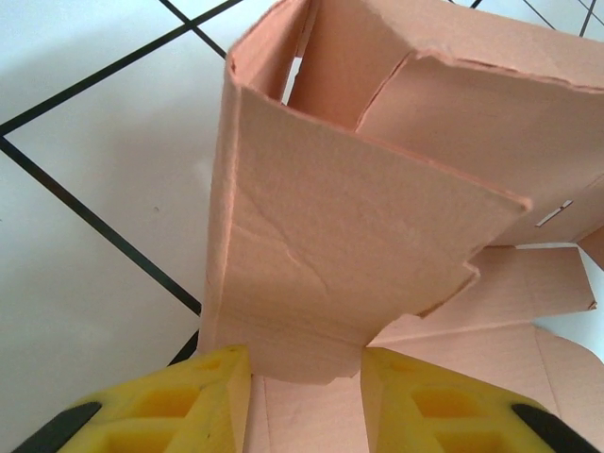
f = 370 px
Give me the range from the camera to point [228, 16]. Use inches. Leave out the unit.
7.6
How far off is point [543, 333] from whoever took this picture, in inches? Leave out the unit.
7.6
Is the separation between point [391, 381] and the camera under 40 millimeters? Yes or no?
No.
